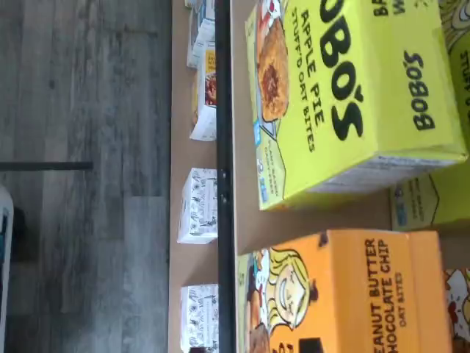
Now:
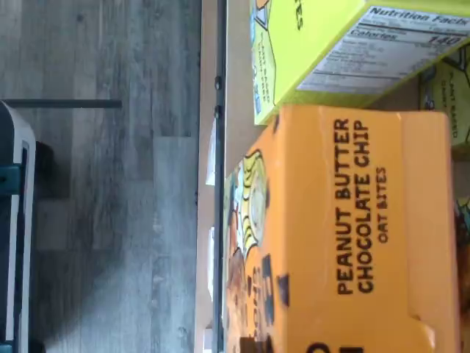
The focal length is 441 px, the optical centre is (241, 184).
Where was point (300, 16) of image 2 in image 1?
[312, 142]
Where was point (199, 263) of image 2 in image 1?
[171, 322]
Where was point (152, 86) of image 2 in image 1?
[123, 148]
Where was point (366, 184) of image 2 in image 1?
[389, 285]
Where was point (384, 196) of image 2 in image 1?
[401, 293]
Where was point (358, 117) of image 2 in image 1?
[380, 237]
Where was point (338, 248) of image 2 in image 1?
[374, 332]
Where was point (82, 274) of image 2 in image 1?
[50, 339]
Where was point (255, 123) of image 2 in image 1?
[261, 208]
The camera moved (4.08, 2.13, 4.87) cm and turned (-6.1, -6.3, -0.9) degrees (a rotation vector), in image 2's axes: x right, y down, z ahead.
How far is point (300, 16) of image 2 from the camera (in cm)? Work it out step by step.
Same point in image 1: (312, 142)
Lens distortion: small
Without the rotation = (312, 142) rotated by (6.1, 6.3, 0.9) degrees = (366, 94)
Parallax in y = 94 − 16 = 78 px
Pixels from centre = 94 − 184 = -90 px
Depth = (focal length × move down − pixels from centre × move ahead) / parallax = (441 × 2.13 − (-90) × 4.87) / 78 = (939.33 − (-438.3)) / 78 = 1377.63 / 78 = 17.7 cm
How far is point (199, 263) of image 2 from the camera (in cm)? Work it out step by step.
Same point in image 1: (171, 322)
Lens distortion: small
Without the rotation = (171, 322) rotated by (6.1, 6.3, 0.9) degrees = (220, 270)
Parallax in x = 220 − 199 = 21 px
Pixels from centre = 220 − 241 = -21 px
Depth = (focal length × move right − pixels from centre × move ahead) / parallax = (441 × 4.08 − (-21) × 4.87) / 21 = (1799.28 − (-102.27)) / 21 = 1901.55 / 21 = 90.5 cm
